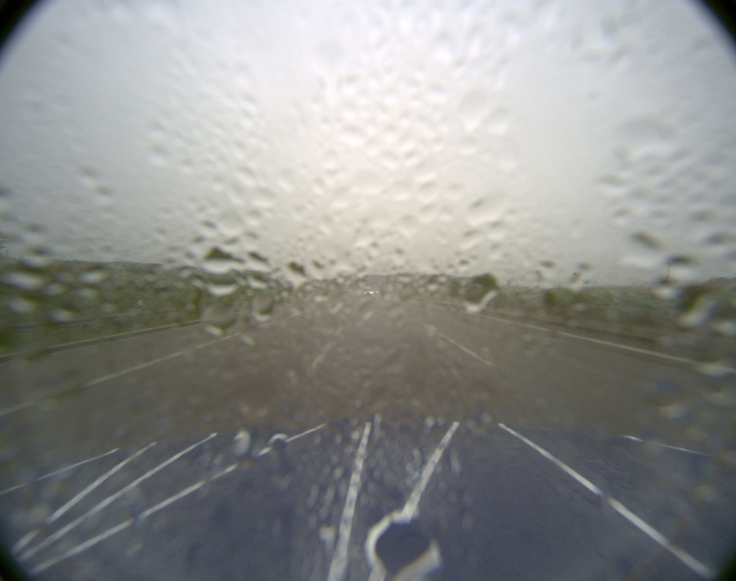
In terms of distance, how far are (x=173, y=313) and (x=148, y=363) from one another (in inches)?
414

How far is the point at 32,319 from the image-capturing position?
10.8 m

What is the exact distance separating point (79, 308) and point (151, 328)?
376cm

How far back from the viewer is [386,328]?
11.0 m

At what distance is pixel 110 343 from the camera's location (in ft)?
31.8

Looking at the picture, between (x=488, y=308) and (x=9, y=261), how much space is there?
26024 millimetres

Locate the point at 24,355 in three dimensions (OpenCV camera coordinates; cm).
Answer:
(-1040, 187, 780)

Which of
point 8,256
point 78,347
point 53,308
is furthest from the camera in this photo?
point 8,256

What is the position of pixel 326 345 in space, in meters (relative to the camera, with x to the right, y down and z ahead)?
(-1.33, 1.61, 7.91)

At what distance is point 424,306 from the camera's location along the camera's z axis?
23.0 m

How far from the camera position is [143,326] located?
13017 mm

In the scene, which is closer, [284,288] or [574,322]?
[574,322]

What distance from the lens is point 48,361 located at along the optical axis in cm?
716

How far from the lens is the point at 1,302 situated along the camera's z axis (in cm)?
1057

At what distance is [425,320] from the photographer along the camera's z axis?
13.3 metres

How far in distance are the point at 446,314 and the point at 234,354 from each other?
1208 cm

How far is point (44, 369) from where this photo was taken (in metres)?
6.30

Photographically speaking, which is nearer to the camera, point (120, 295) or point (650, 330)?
point (650, 330)

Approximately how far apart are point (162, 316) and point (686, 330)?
20546mm

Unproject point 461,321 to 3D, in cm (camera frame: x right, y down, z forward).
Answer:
(449, 136, 1265)

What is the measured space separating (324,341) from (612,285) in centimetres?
3850

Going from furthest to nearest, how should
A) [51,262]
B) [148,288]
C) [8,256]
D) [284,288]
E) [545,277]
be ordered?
[284,288] > [545,277] > [148,288] > [51,262] > [8,256]

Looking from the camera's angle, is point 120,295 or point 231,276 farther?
point 231,276
